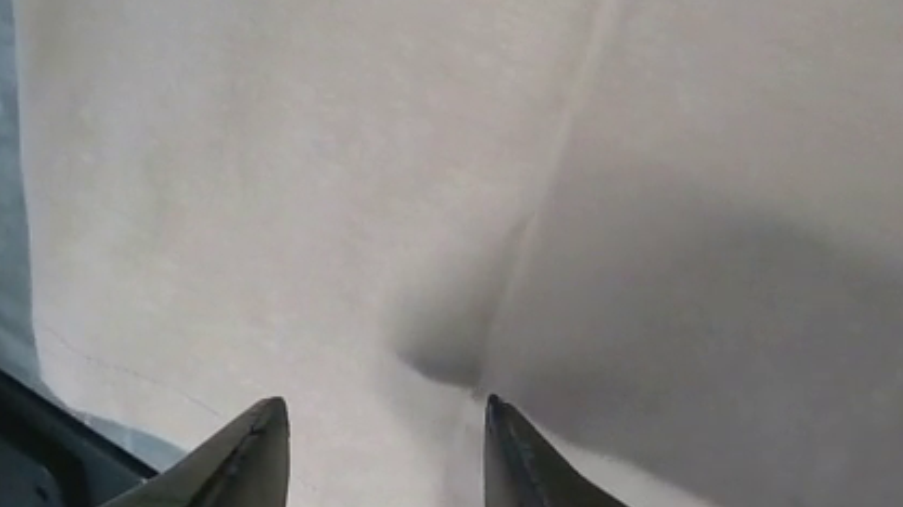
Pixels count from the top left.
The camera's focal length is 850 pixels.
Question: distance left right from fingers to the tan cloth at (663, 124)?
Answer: 41 mm right

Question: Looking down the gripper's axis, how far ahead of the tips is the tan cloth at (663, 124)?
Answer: 19 mm

